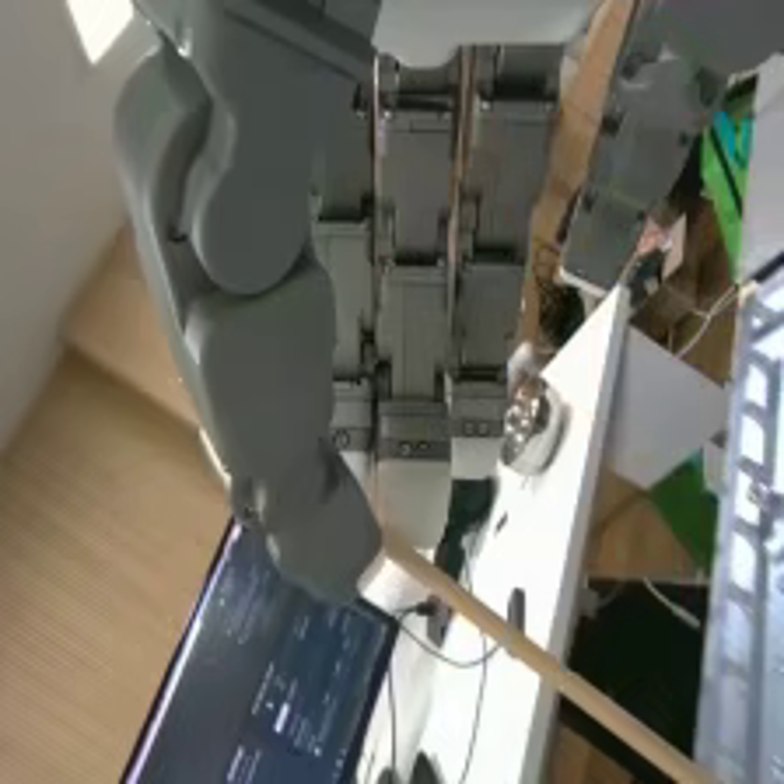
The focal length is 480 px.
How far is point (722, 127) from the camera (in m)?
1.448
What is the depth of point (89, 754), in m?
2.084
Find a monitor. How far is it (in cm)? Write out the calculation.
Location: (264, 666)
Edges: (177, 652), (364, 731)
Apparent size = sqrt((364 - 177)^2 + (731 - 652)^2) = 203 px
Real size: about 32.3 cm
Depth = focal length * real size / apparent size = 480 * 32.3 / 203 = 76.4 cm
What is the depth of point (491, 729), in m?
0.537
